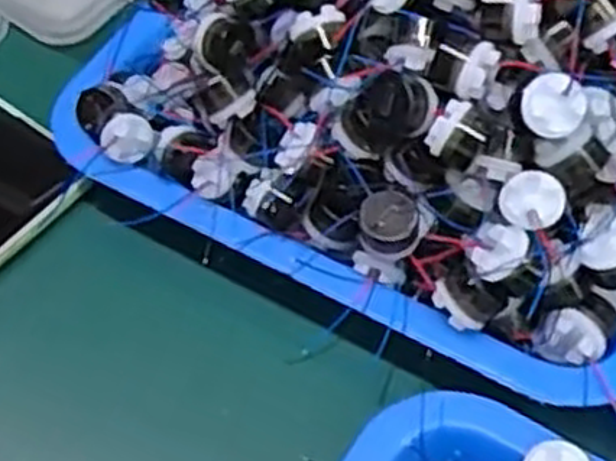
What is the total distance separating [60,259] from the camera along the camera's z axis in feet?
1.363

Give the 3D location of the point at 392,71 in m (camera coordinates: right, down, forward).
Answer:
(0.030, -0.057, 0.364)

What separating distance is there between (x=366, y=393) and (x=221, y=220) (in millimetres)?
83

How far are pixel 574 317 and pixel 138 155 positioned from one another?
6.95 inches

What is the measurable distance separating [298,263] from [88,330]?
9.2 cm

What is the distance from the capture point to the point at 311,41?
0.380 meters

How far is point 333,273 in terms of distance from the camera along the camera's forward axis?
0.377m

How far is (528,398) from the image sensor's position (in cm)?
35.8

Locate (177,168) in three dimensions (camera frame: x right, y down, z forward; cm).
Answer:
(-5.3, -2.5, 40.5)

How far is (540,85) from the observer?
13.63 inches

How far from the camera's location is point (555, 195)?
0.360 metres

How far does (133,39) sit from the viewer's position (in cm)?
45.2

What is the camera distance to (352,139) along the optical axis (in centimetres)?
37.7

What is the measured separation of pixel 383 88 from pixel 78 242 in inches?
5.77

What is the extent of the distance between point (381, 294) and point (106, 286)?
0.377 feet

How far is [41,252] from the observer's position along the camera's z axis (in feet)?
1.370

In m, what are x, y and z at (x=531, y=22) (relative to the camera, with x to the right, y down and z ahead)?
(0.075, -0.071, 0.352)
